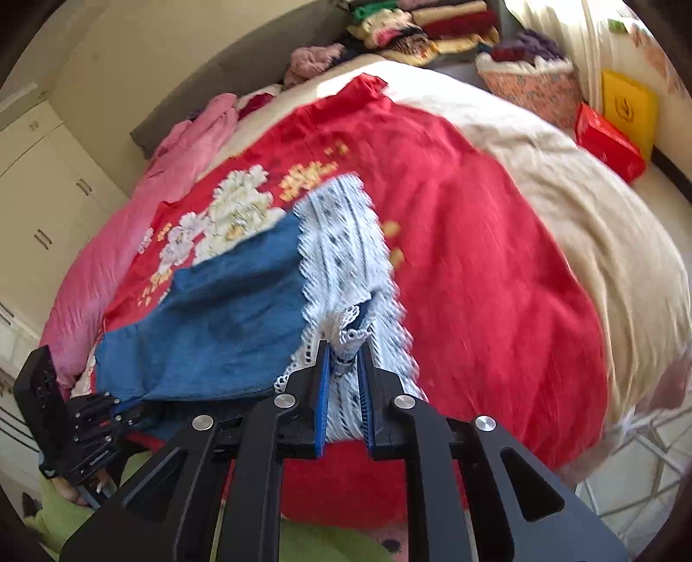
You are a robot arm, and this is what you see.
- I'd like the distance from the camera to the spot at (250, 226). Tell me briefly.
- The spot at (250, 226) lies at roughly 13.8 in from the camera.
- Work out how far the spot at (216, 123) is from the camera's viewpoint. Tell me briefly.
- The spot at (216, 123) lies at roughly 48.3 in from the camera.
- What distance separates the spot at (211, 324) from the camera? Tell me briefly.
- In camera coordinates, the spot at (211, 324) has a depth of 9.9 in.
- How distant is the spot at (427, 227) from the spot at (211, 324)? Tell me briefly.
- distance from the spot at (211, 324) to the spot at (427, 227) is roughly 9.0 in
